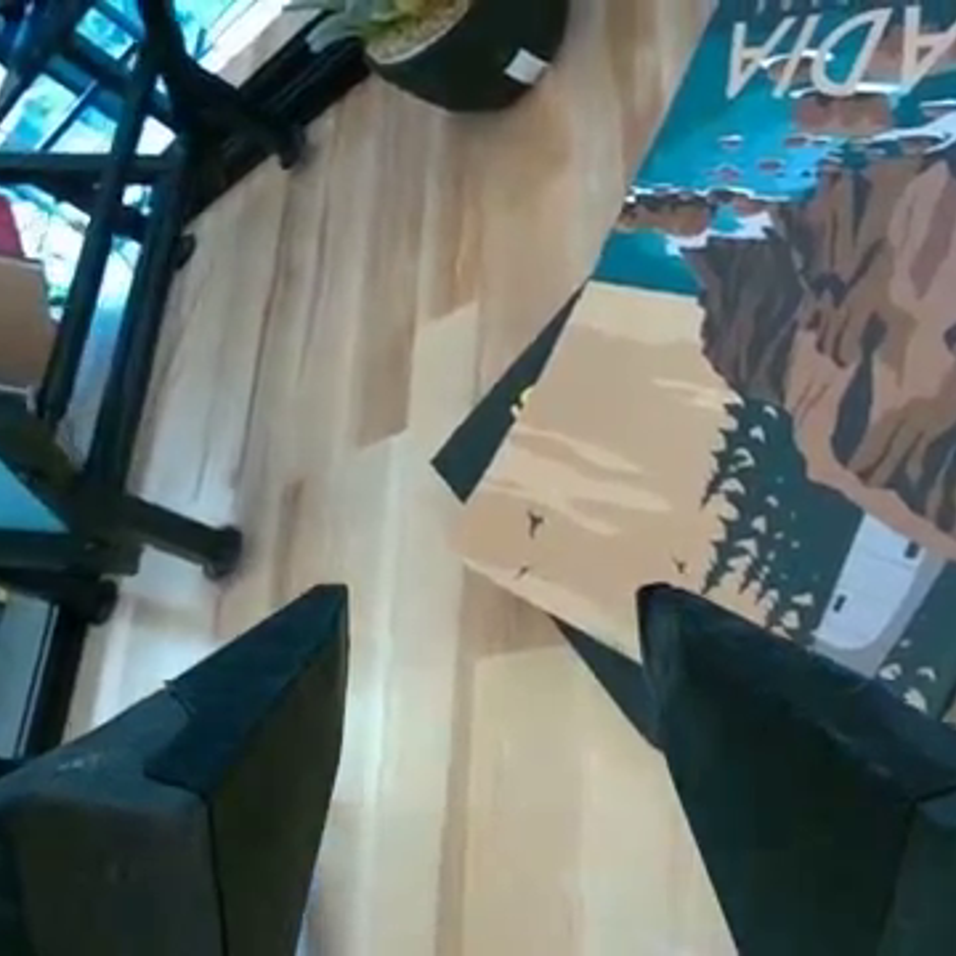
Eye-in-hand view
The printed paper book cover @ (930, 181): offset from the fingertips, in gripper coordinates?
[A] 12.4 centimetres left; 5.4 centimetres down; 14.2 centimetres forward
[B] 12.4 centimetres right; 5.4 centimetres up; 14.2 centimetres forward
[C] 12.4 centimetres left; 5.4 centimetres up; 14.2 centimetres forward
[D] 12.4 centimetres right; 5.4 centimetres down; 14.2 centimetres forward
B
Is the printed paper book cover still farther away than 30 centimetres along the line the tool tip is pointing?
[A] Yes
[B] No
B
